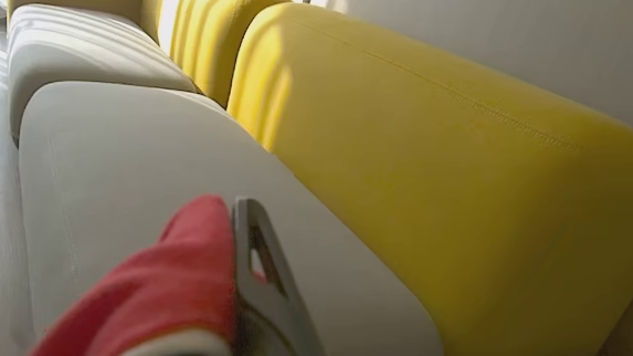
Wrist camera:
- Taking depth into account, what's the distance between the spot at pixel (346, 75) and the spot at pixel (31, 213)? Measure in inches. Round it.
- 28 in
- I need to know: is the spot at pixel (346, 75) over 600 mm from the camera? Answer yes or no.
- Yes
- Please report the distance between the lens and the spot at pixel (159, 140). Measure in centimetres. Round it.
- 119 cm
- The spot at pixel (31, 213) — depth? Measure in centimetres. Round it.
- 105 cm
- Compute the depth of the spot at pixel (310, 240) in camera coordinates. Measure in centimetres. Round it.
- 99 cm
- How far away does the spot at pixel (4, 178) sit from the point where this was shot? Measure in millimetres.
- 1591 mm
